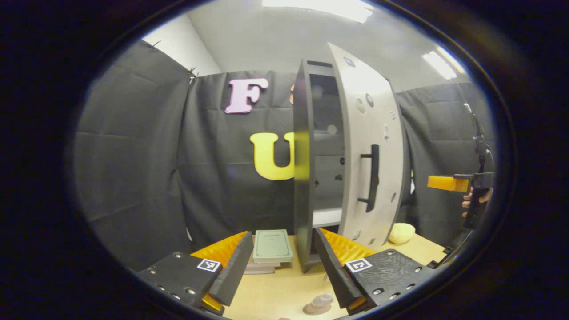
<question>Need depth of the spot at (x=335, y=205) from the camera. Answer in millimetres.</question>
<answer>603 millimetres</answer>
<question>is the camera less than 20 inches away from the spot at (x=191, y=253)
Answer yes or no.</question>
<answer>no</answer>
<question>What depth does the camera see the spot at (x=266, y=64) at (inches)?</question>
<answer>78.4 inches</answer>
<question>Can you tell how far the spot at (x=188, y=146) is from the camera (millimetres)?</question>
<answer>778 millimetres</answer>
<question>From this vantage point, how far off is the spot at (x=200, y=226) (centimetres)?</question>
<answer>74.6 centimetres</answer>
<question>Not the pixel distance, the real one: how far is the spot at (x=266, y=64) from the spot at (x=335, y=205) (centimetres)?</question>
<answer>270.6 centimetres</answer>
